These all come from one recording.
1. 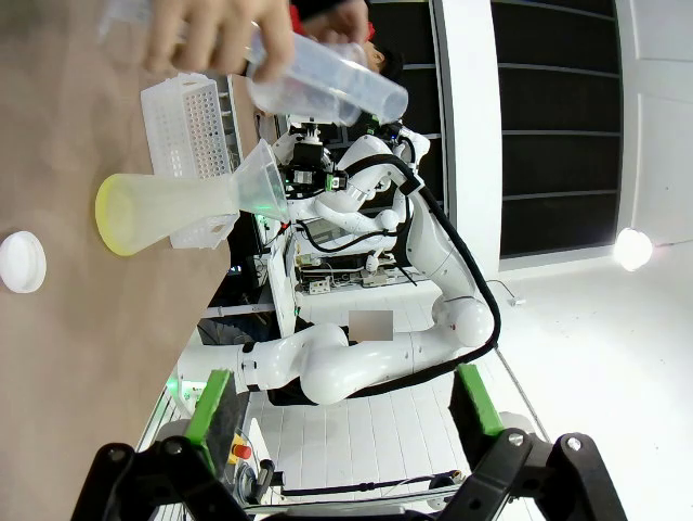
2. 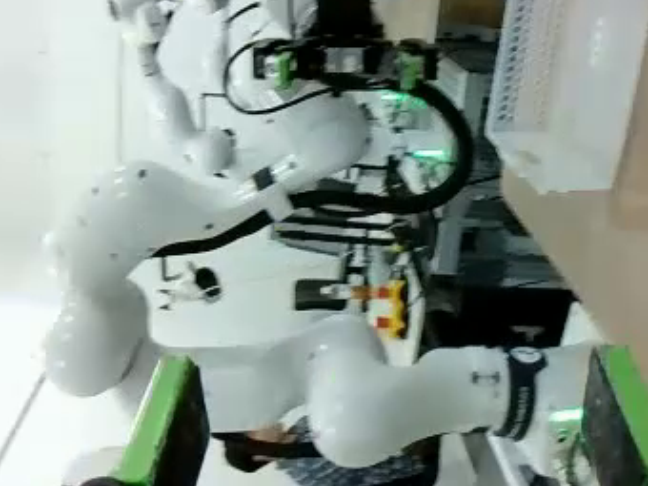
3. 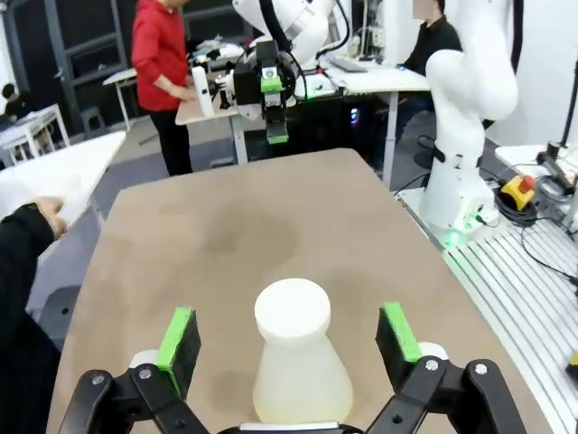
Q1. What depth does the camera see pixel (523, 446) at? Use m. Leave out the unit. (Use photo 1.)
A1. 0.09

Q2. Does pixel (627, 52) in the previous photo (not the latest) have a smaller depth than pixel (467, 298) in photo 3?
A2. No.

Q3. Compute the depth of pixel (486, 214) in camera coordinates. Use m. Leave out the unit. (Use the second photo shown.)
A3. 2.09

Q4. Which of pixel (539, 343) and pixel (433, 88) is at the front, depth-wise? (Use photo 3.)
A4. pixel (539, 343)

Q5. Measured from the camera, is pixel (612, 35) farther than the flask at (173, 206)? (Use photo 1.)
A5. Yes.

